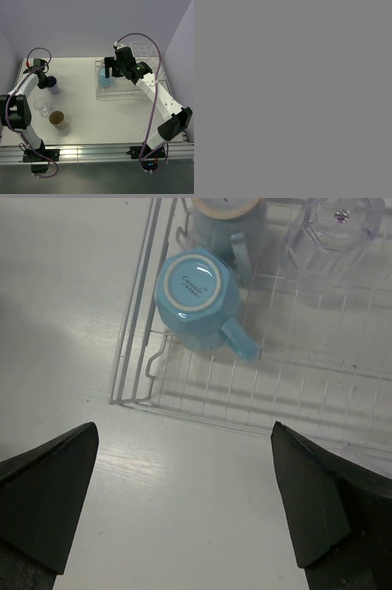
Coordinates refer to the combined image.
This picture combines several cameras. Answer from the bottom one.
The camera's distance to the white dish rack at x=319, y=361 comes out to 39.8 cm.
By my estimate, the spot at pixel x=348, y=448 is 39.5 cm from the camera.
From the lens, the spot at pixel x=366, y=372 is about 39.2 cm away.
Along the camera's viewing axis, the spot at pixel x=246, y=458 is 40.9 cm out.
